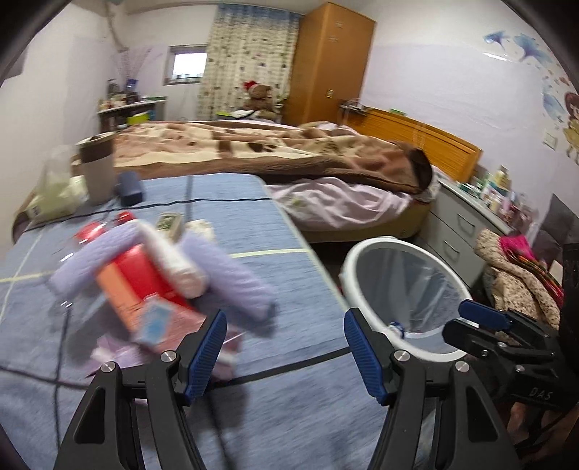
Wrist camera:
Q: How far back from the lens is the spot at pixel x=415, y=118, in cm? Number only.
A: 125
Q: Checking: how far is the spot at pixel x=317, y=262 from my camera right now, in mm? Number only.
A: 299
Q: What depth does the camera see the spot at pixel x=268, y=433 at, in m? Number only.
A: 0.13
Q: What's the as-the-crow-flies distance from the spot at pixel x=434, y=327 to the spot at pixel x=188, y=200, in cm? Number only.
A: 52
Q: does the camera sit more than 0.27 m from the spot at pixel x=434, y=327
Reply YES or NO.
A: YES.
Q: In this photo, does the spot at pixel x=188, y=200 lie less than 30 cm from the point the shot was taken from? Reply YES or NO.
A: NO.
